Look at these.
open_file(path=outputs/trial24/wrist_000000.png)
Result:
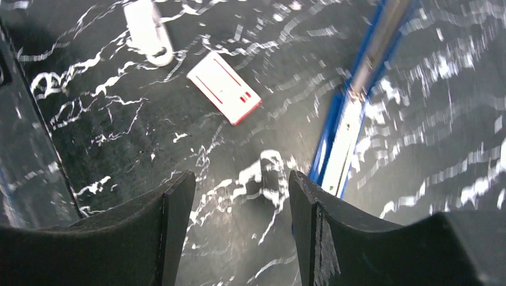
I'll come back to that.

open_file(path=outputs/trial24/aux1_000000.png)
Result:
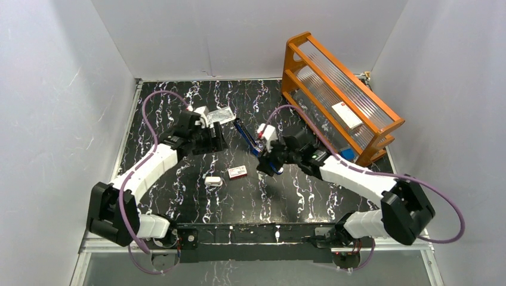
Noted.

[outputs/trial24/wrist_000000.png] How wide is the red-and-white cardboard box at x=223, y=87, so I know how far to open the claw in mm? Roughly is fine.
38 mm
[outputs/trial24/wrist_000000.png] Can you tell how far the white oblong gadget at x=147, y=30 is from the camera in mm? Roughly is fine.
246 mm
